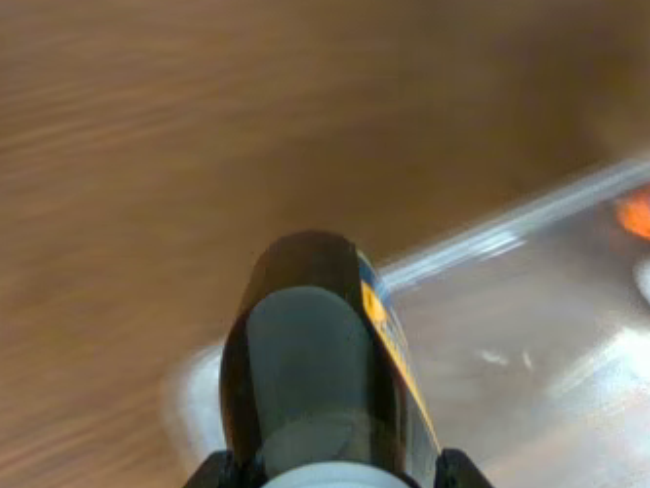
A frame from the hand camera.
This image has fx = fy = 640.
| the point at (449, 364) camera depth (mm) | 361 |
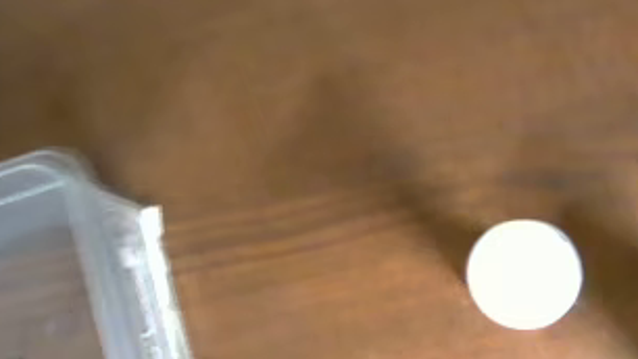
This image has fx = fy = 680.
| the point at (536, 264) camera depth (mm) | 215 |
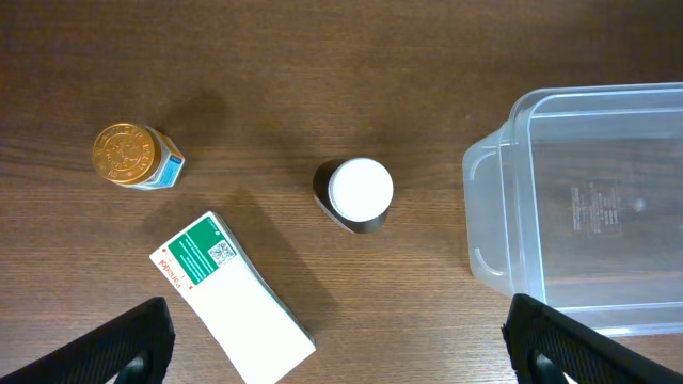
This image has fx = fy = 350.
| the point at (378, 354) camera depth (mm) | 264 |
